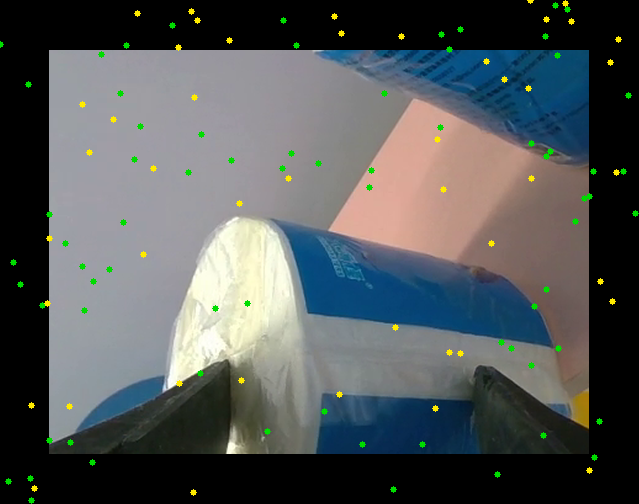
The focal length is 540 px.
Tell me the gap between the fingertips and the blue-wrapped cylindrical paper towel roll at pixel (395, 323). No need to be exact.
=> 0.02 m
